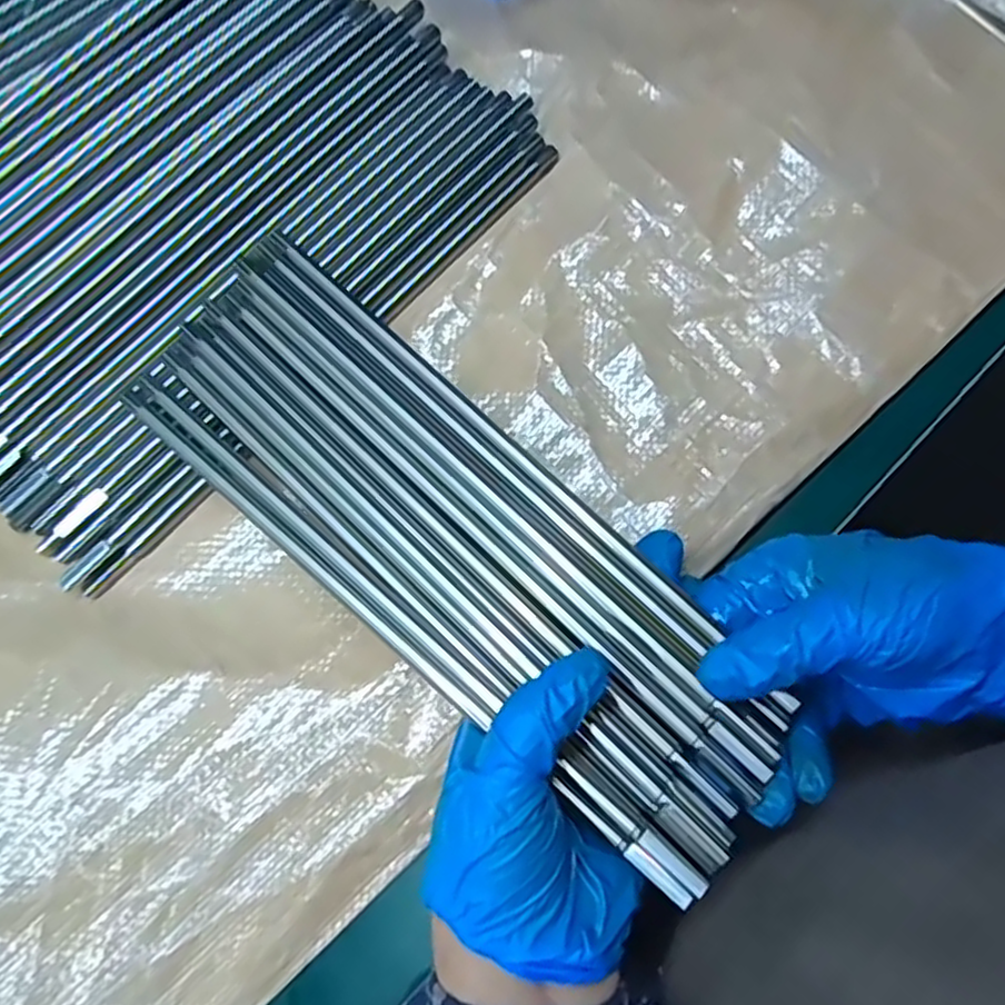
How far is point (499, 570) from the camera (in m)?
0.273
